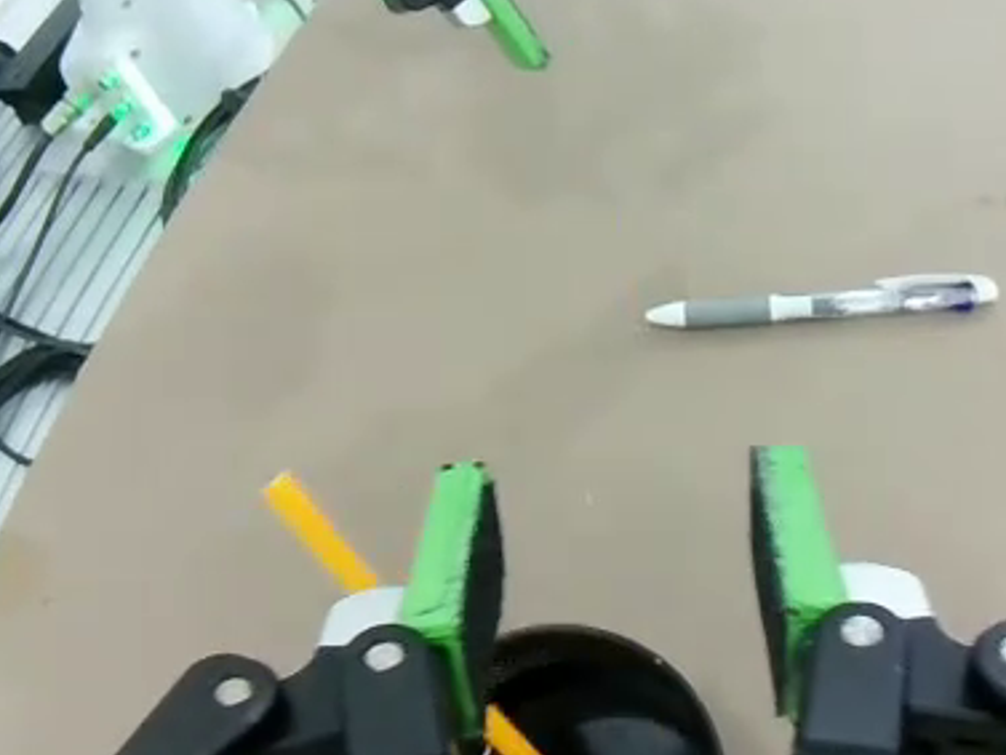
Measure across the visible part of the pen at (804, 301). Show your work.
Real size ≈ 14.1 cm
Edges: (646, 312), (997, 289)
Apparent size = √((997 - 646)² + (312 - 289)²) = 352 px
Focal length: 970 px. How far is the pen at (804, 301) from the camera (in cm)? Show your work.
Distance from the camera = focal length · real size / apparent size = 970 · 14.1 / 352 = 38.9 cm
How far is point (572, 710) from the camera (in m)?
0.251
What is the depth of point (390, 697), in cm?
9.4
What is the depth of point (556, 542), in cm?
34.2
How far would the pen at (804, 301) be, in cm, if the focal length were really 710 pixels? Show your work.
Distance from the camera = focal length · real size / apparent size = 710 · 14.1 / 352 = 28.4 cm
